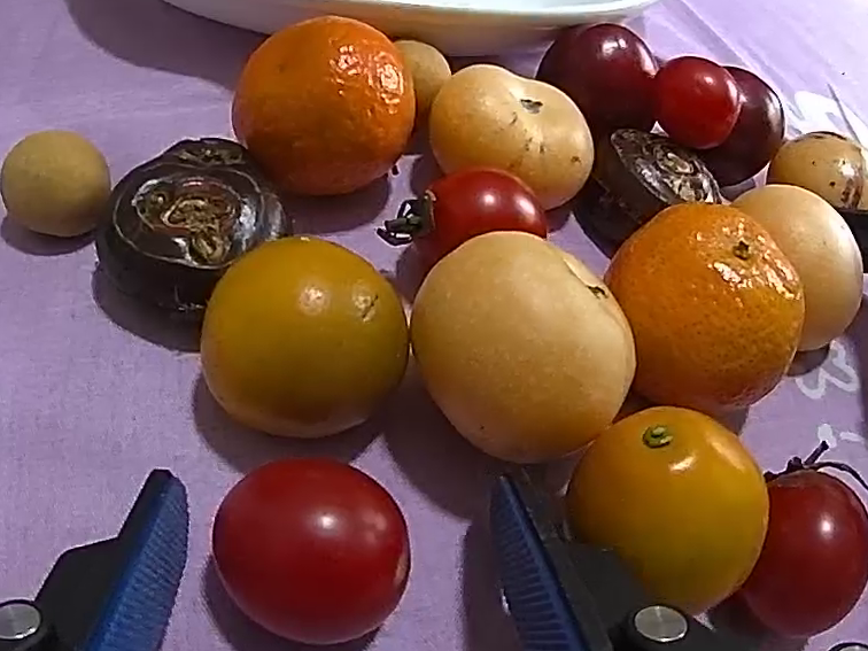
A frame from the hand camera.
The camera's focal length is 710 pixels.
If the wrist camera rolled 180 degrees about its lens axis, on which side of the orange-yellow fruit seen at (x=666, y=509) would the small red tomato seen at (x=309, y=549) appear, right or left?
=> Right.
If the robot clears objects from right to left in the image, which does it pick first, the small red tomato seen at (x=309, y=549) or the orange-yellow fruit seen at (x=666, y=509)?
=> The orange-yellow fruit.
